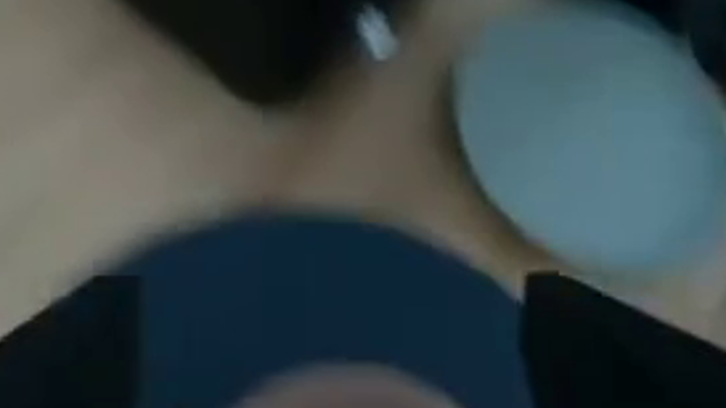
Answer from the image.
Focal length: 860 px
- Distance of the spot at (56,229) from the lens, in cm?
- In this image, the depth of the spot at (56,229) is roughly 46.3 centimetres.
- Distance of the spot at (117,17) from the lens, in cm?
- In this image, the depth of the spot at (117,17) is roughly 52.8 centimetres.
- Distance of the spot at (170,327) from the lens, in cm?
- In this image, the depth of the spot at (170,327) is roughly 46.1 centimetres.
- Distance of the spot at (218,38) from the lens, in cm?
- In this image, the depth of the spot at (218,38) is roughly 50.5 centimetres.
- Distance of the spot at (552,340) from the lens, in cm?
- In this image, the depth of the spot at (552,340) is roughly 10.1 centimetres.
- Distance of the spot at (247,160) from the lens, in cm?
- In this image, the depth of the spot at (247,160) is roughly 51.7 centimetres.
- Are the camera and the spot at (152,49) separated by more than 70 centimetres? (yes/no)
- No
